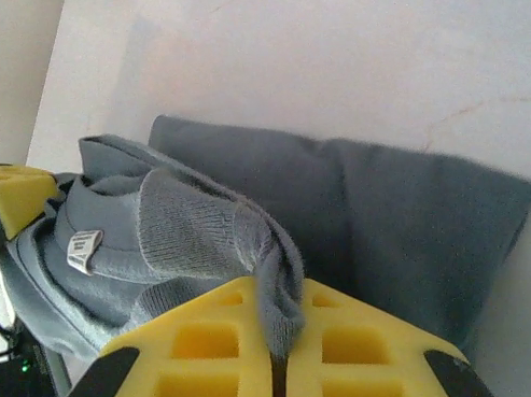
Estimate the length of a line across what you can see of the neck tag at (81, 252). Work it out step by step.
Physical span ≈ 1.6 cm
Edges: (76, 269), (88, 231)
Span in pixels = sqrt((88 - 76)^2 + (269 - 231)^2) = 40 px
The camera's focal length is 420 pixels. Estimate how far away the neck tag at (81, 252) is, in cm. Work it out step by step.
Depth = focal length * physical span / span in pixels = 420 * 1.6 / 40 = 16.8 cm
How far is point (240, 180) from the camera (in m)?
0.232
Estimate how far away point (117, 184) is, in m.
0.201
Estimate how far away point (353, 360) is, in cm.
7.4
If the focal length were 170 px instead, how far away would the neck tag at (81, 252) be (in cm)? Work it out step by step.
Depth = focal length * physical span / span in pixels = 170 * 1.6 / 40 = 6.8 cm
